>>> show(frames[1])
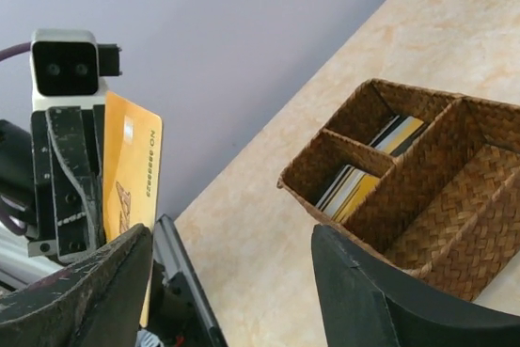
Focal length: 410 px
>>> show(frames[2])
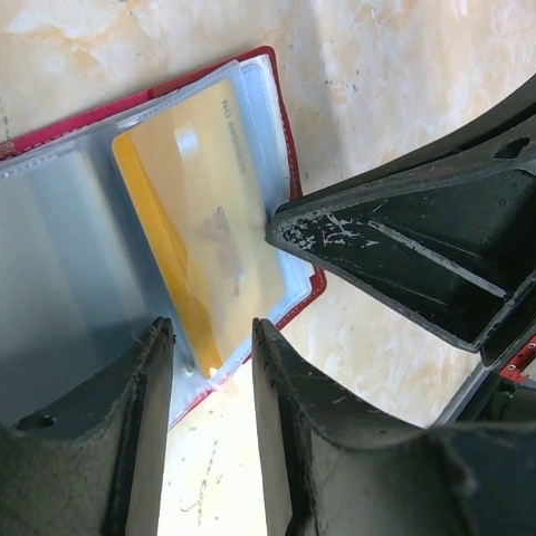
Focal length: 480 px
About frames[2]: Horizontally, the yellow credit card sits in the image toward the left.
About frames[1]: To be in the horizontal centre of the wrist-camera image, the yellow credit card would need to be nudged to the right.
